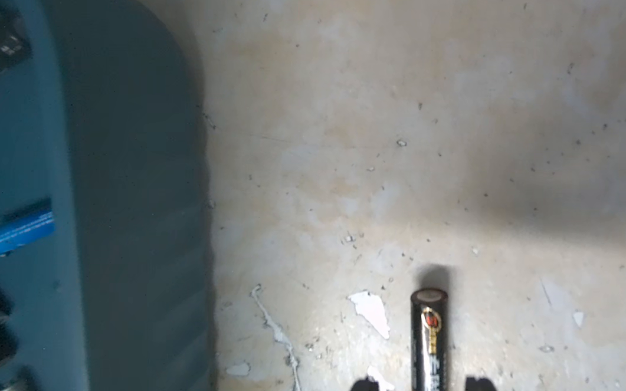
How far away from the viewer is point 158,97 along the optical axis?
0.449 ft

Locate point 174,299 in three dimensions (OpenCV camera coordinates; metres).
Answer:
(-0.043, 0.032, 0.145)

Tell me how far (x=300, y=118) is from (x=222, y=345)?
9.4 centimetres

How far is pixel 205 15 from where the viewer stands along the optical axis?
162 mm

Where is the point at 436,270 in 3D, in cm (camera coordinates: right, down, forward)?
(4.7, 2.6, 14.5)

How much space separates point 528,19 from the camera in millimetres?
121

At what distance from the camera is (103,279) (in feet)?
0.37

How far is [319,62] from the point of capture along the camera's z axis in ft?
0.49

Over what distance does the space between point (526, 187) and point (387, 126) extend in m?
0.05

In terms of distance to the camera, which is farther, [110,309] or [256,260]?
[256,260]

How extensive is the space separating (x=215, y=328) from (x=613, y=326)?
0.510ft

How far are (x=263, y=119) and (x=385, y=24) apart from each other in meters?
0.06

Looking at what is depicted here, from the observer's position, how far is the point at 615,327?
4.91 inches

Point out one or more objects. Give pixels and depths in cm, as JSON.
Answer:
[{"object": "storage box", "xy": [133, 199], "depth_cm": 12.3}]

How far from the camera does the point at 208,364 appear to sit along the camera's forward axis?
182mm

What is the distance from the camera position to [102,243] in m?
0.11

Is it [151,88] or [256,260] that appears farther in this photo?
[256,260]

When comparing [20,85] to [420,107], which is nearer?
[420,107]
